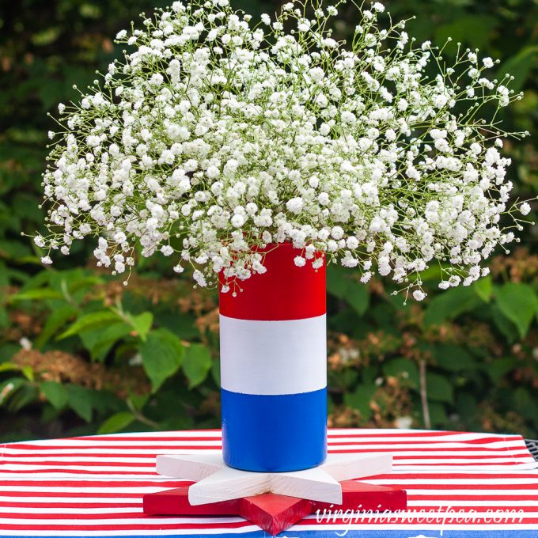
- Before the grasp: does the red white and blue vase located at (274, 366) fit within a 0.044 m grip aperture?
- Nope
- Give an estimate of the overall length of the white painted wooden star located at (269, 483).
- 0.209 m
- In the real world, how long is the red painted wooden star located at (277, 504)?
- 0.239 m
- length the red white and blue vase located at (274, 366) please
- 0.204 m
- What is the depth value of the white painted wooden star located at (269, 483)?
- 1.128 m
